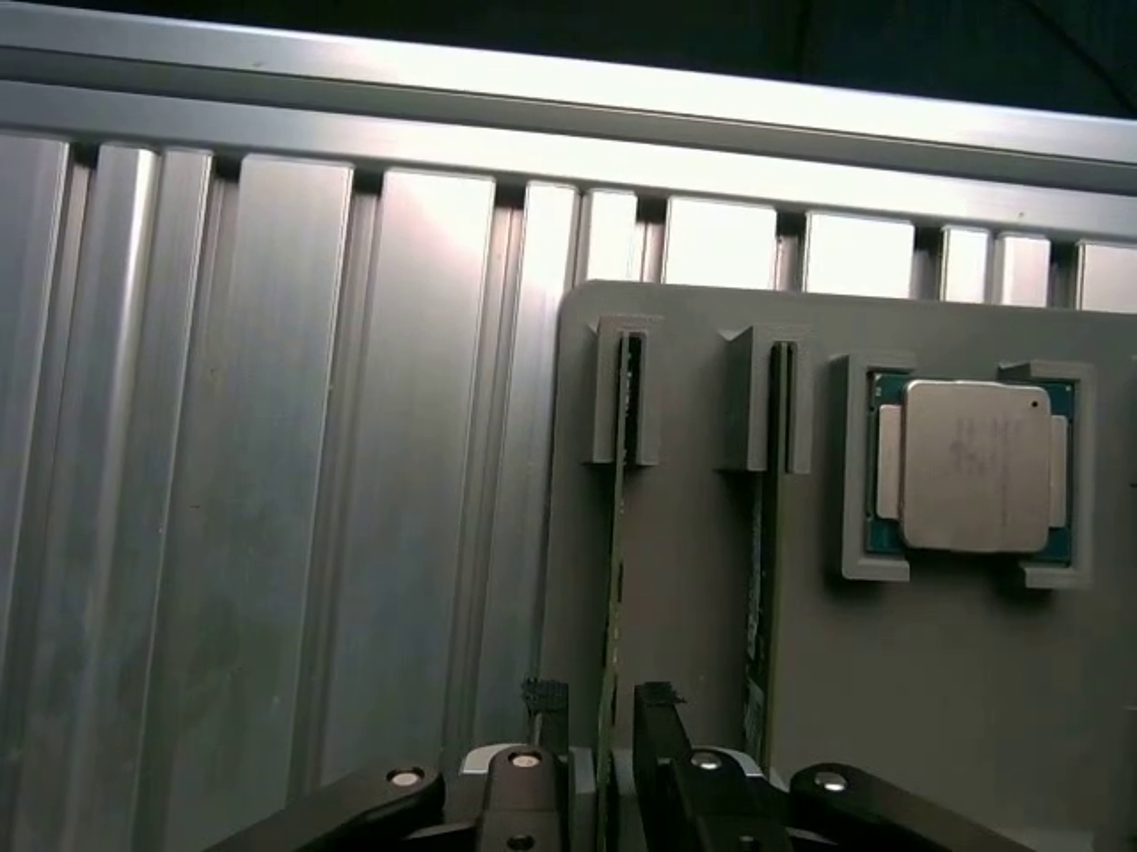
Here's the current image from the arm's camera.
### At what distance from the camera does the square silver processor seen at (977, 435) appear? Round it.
17 cm from the camera.

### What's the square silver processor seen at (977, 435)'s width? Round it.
Around 4 cm across.

